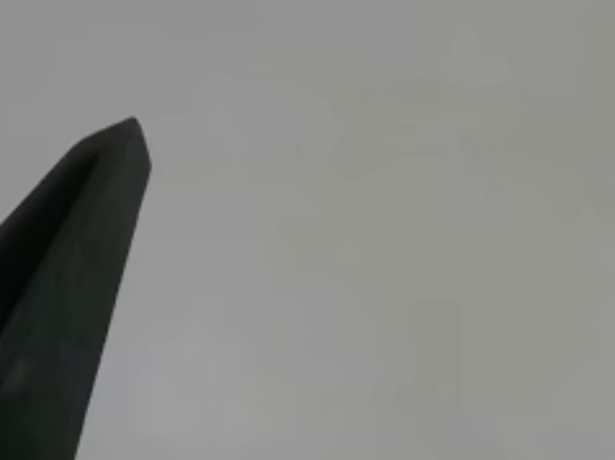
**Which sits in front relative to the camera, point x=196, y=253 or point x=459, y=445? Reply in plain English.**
Closer: point x=459, y=445

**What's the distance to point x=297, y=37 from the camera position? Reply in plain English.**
It's 0.407 m away.

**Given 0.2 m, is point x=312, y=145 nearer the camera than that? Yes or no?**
no

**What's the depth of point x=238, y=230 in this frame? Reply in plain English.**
Close to 0.320 m.

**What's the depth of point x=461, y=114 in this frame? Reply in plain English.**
Roughly 0.354 m.

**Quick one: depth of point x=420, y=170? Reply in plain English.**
The depth is 0.331 m.

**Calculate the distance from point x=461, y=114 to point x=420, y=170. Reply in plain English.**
It's about 0.041 m.

